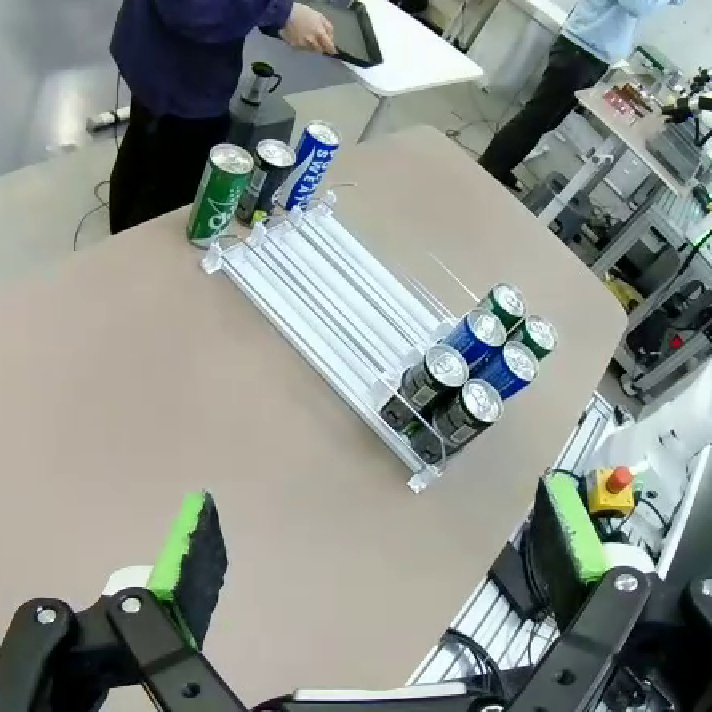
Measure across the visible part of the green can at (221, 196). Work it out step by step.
Actual size ≈ 5.0 cm
Edge pixels: (197, 189), (237, 202)
Size in pixels = √((237 - 197)² + (202 - 189)²) = 42 px
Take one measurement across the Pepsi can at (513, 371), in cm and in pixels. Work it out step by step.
Actual size ≈ 5.4 cm
Edge pixels: (492, 353), (528, 384)
Size in pixels = √((528 - 492)² + (384 - 353)²) = 48 px
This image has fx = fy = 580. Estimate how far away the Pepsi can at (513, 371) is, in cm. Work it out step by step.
Distance = focal length × actual size / size in pixels = 580 × 5.4 / 48 = 65.2 cm
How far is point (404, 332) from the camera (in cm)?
77.0
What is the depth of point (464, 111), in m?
3.64
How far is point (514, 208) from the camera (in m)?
1.11
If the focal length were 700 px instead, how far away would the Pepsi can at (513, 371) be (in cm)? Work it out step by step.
Distance = focal length × actual size / size in pixels = 700 × 5.4 / 48 = 78.8 cm
